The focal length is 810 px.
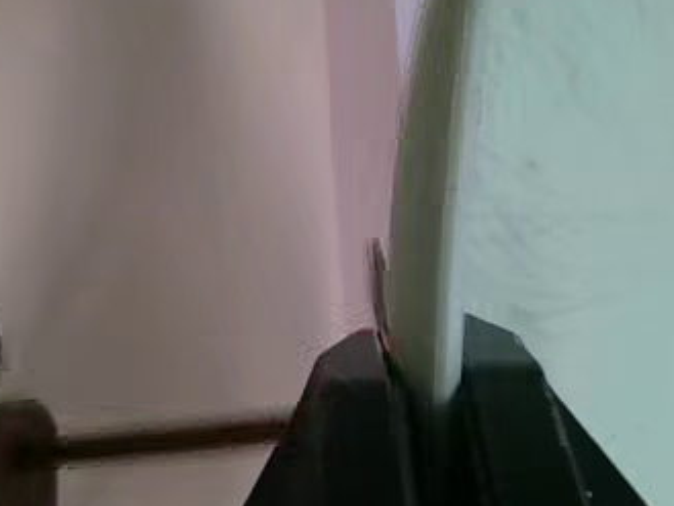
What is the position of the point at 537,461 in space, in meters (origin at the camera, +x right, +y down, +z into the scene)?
(0.017, 0.017, 0.067)

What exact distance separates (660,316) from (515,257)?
0.035 metres

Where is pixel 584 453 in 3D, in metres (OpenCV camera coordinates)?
(0.021, 0.017, 0.069)

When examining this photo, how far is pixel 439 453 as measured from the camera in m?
0.073

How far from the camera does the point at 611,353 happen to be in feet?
0.389

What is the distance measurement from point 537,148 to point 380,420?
0.050 m

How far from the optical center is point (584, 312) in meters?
0.114

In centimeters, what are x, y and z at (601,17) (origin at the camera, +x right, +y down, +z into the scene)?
(3.4, -3.0, 10.7)

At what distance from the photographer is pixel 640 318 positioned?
0.121 m

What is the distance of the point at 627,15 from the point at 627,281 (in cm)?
3.7

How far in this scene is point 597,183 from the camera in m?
0.112

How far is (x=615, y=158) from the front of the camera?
11.4 centimetres

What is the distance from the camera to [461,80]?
0.071 meters

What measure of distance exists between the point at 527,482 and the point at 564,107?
57mm

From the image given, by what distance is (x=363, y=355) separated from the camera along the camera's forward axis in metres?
0.077

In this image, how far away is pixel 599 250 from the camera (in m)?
0.114

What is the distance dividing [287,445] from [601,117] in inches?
2.69
